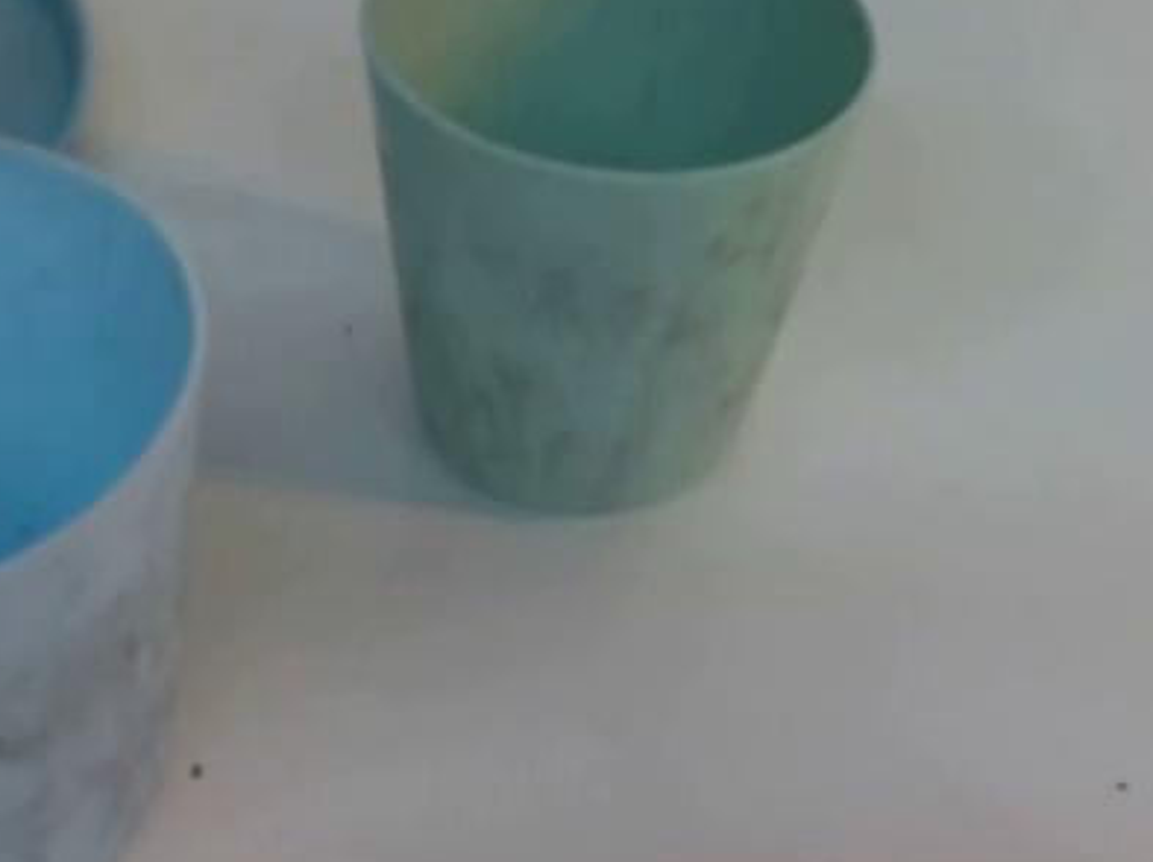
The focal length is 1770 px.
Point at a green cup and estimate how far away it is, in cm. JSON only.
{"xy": [617, 71], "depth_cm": 31.9}
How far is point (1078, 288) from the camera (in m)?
0.384
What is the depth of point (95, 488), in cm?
24.7
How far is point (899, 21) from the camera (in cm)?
45.0
